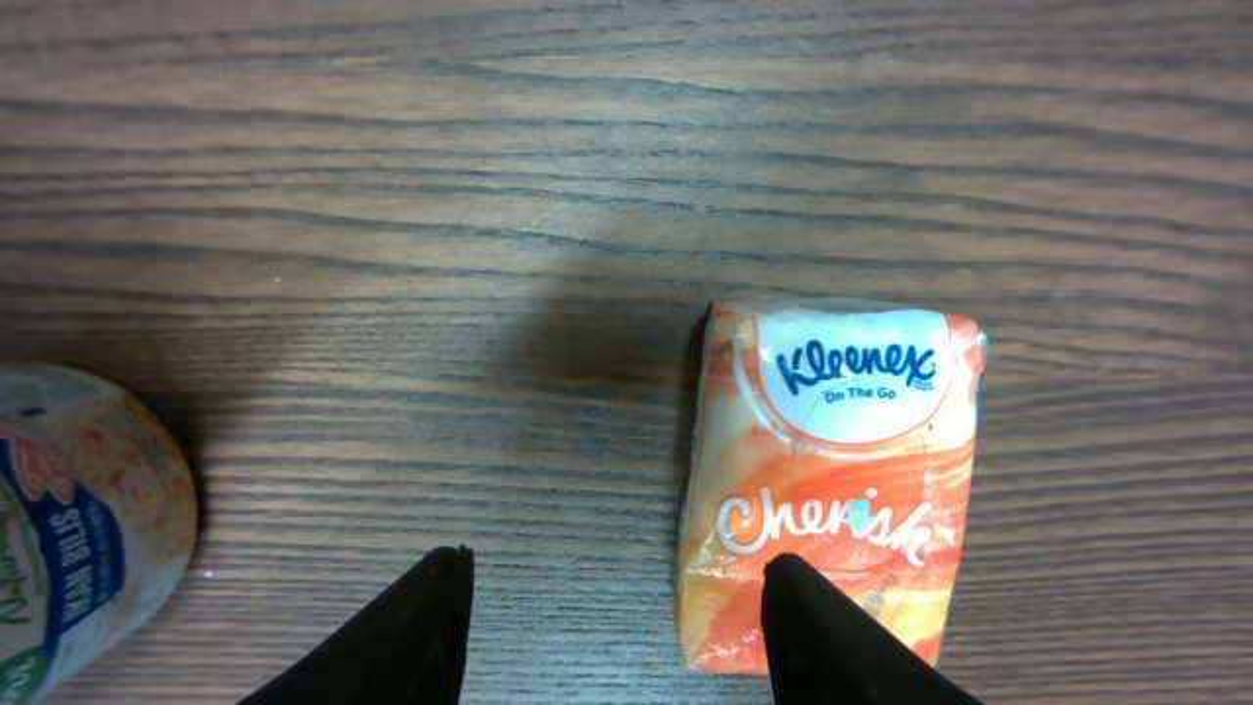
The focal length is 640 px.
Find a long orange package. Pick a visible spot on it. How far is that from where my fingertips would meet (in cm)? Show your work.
Where the fingertips would meet: at (619, 583), depth: about 9.5 cm
Long orange package: at (833, 453), depth: about 11.9 cm
Ahead = object depth - fingertip depth = 11.9 - 9.5 = 2.4 cm
Right of the fingertips: about 4.0 cm
Down from the fingertips: about -1.5 cm
Distance = sqrt(ahead^2 + right^2 + down^2) = sqrt(2.4^2 + 4.0^2 + (-1.5)^2) = 4.9 cm
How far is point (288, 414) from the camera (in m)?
0.14
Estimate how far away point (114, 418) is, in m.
0.13
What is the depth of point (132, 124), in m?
0.14
